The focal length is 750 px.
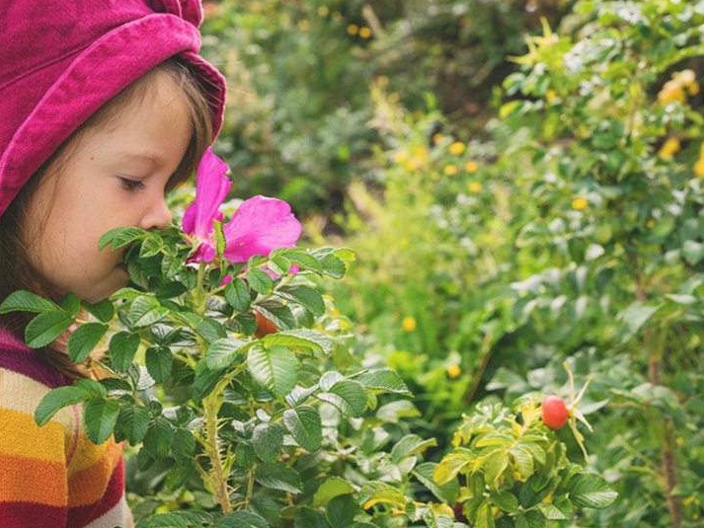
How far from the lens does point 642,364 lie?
2.36 meters

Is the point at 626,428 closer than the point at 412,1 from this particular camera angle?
Yes

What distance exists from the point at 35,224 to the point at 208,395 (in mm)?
368

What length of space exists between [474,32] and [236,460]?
433 centimetres

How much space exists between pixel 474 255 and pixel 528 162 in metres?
0.78

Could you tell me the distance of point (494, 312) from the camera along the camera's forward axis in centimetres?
239

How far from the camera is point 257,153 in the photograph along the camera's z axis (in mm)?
4290

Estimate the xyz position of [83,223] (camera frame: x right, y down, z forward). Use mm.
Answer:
(-358, -54, 1000)

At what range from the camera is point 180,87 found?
1.05m

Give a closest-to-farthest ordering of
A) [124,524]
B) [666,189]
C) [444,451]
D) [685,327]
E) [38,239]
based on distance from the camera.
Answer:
[38,239], [124,524], [666,189], [444,451], [685,327]

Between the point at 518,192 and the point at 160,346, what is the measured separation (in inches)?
94.0

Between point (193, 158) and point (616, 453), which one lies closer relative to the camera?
point (193, 158)

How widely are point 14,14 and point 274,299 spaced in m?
0.49

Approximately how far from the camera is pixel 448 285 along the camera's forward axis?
258 cm

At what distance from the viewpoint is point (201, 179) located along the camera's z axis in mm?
968

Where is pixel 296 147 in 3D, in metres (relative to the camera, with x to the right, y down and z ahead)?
(-0.31, -0.65, 4.22)

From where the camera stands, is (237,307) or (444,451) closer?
(237,307)

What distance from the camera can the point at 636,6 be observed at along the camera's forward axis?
5.08 feet

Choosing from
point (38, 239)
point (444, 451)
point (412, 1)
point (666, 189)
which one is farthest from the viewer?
point (412, 1)

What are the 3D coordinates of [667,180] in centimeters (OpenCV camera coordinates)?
(70, -19, 168)

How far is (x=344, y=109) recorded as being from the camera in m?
4.70

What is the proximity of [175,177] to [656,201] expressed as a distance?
1030 millimetres

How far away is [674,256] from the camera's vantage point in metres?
1.56
